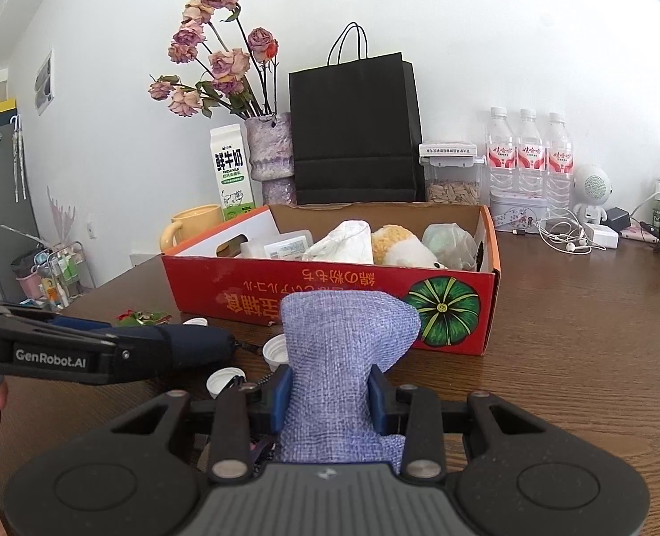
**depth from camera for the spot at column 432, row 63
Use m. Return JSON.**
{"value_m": 0.573}

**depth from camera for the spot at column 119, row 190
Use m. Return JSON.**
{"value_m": 1.166}

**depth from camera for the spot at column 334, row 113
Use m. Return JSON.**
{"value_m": 0.603}

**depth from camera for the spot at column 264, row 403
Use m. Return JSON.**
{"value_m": 0.091}

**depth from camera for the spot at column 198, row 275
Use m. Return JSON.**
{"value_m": 0.312}

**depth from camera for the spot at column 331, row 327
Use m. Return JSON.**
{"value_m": 0.151}

